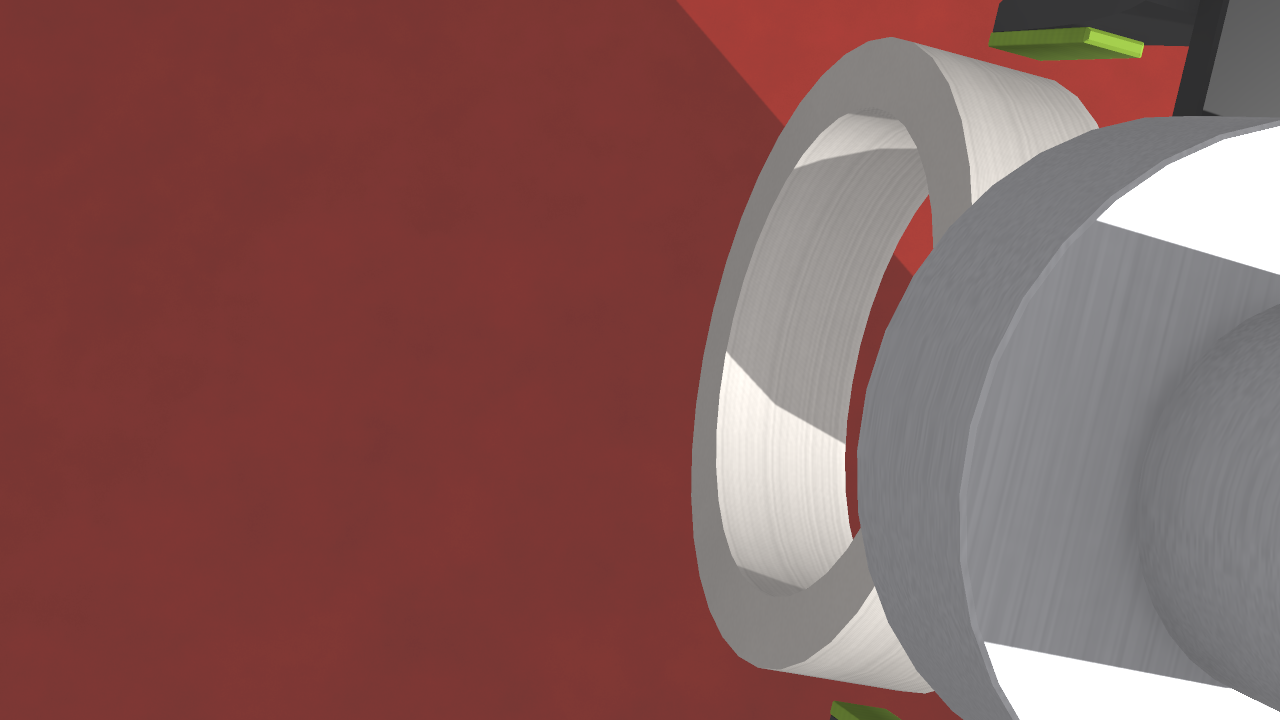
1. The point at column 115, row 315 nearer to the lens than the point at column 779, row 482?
Nope
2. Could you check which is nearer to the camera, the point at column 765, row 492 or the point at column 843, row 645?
point at column 843, row 645
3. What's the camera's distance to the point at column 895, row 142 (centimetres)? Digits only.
33.8
